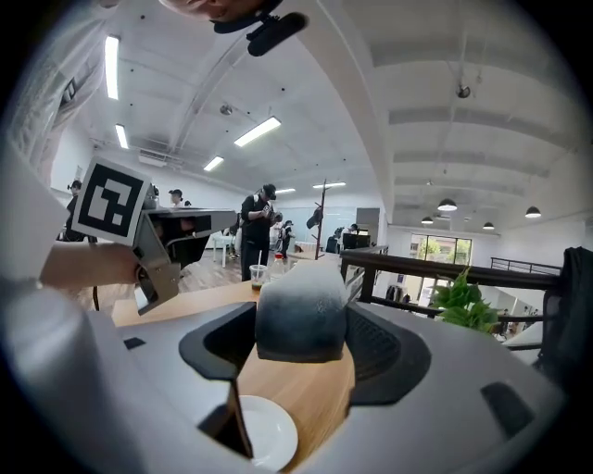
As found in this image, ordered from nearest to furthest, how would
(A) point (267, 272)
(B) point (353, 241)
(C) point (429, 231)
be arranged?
(A) point (267, 272)
(B) point (353, 241)
(C) point (429, 231)

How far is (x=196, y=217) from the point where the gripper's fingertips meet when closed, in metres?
0.139

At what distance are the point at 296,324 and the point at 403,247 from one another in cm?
739.7

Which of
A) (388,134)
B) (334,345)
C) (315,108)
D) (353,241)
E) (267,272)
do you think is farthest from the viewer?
(353,241)

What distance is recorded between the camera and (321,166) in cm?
499.2

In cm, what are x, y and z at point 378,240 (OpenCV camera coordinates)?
(318.0, 18.6, 518.6)

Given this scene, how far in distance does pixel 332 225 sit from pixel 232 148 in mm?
4926

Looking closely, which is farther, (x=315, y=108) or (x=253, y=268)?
(x=315, y=108)

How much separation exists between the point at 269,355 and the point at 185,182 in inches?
252.99

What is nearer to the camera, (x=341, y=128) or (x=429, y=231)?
(x=341, y=128)

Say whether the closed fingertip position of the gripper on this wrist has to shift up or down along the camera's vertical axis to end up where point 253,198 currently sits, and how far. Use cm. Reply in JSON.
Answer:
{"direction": "up", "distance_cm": 58.3}

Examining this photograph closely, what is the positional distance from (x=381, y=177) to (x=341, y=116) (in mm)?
1778

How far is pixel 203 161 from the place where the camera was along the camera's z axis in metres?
4.432

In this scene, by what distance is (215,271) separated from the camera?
10.605 ft

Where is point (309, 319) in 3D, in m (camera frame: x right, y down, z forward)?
(0.007, 0.063, 0.095)

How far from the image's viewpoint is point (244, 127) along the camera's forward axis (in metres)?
2.999

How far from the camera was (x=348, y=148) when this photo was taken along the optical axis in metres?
3.668

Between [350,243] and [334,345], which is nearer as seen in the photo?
[334,345]

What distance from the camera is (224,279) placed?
2892mm

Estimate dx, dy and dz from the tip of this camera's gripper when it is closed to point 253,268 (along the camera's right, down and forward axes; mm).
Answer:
(-243, 124, 626)

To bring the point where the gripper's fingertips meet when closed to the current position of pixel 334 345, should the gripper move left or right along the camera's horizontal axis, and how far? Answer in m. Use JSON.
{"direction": "right", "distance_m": 0.035}

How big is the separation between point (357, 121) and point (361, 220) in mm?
4925

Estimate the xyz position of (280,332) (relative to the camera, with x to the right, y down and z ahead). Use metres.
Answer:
(-0.014, 0.074, 0.093)

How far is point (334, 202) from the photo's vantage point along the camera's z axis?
6057 mm

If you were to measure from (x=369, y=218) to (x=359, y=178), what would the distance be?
1.749 metres

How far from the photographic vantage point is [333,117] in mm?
2554

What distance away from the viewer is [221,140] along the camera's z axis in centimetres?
347.0
